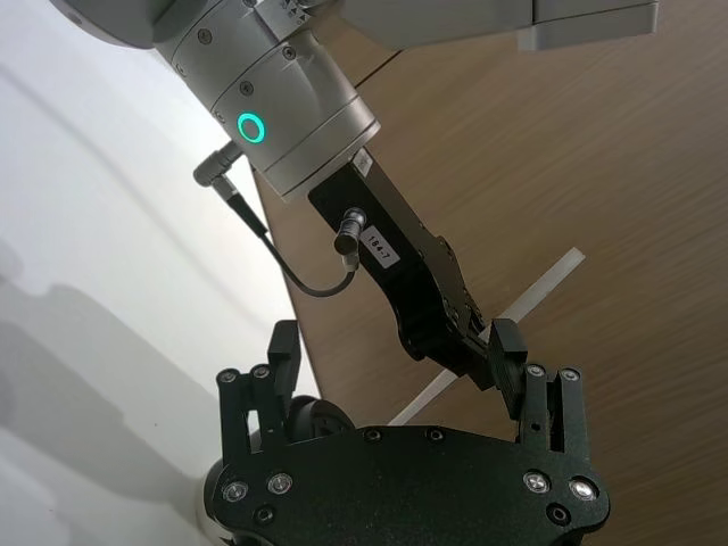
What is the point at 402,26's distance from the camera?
168 millimetres

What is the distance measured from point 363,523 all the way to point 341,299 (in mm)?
473

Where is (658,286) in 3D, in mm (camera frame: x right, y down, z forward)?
(257, 12, 390)

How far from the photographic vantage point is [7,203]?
31.4 centimetres

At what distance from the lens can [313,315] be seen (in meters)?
0.584

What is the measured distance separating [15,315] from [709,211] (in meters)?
0.540

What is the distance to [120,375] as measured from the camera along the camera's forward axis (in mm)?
317

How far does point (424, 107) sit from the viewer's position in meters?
0.612

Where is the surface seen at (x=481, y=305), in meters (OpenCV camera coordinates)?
(0.121, 0.034, 0.469)

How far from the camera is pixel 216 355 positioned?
412 millimetres

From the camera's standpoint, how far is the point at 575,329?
0.414 meters

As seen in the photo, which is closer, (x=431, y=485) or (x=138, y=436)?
(x=431, y=485)

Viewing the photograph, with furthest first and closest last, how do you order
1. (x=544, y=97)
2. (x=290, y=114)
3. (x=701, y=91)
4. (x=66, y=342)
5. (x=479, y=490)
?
(x=544, y=97) → (x=701, y=91) → (x=66, y=342) → (x=290, y=114) → (x=479, y=490)

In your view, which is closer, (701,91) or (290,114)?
(290,114)

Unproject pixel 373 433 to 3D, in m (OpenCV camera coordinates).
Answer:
(0.002, 0.044, 0.121)

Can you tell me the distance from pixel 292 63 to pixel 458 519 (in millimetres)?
168

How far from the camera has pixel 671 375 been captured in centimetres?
36.3

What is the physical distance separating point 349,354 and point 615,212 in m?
0.323

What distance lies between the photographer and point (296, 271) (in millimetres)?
628

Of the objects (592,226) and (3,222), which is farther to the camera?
(592,226)

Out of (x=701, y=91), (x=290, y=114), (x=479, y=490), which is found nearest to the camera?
(x=479, y=490)

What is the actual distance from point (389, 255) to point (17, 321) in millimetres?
243

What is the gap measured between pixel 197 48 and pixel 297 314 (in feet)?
1.458
